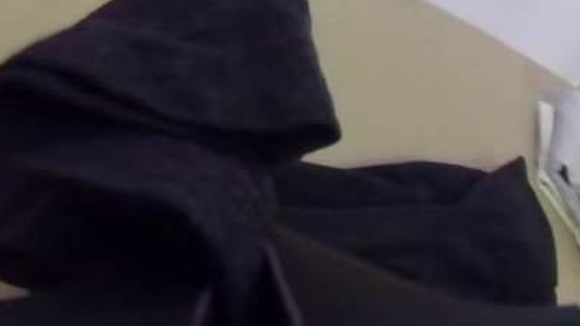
<question>The spot at (461, 241) or the spot at (315, 187), which one's closer?</question>
<answer>the spot at (315, 187)</answer>
<question>Is the spot at (441, 192) nearer to the point the photo was taken from than the spot at (519, 175)? Reply YES or NO.</question>
<answer>YES</answer>
<question>Depth to the spot at (335, 184), please.</question>
<answer>approx. 353 mm</answer>
<question>How much distance separates the camera from the spot at (396, 241)?</question>
<answer>approx. 374 mm</answer>
<question>Tell me the distance from the viewpoint to the spot at (339, 211).</question>
<answer>approx. 352 mm</answer>
